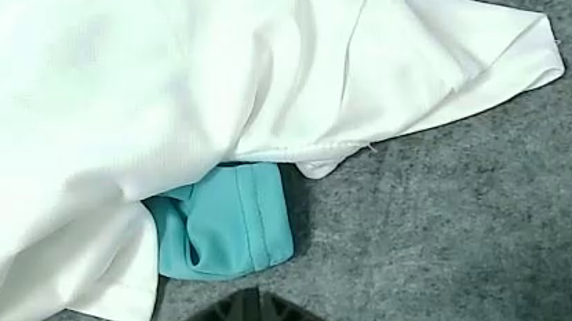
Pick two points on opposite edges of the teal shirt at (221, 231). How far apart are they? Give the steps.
Physical size ≈ 4.4 cm
Edges: (209, 173), (232, 278)
Size in the image = sqrt((232 - 209)^2 + (278 - 173)^2) = 107 px
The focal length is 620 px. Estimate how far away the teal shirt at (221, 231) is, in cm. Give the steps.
Distance = focal length * physical size / size in the image = 620 * 4.4 / 107 = 25.5 cm
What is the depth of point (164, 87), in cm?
24.9
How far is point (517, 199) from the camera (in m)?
0.24
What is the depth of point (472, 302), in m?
0.23
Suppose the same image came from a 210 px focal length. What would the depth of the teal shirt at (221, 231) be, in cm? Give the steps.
Distance = focal length * physical size / size in the image = 210 * 4.4 / 107 = 8.6 cm
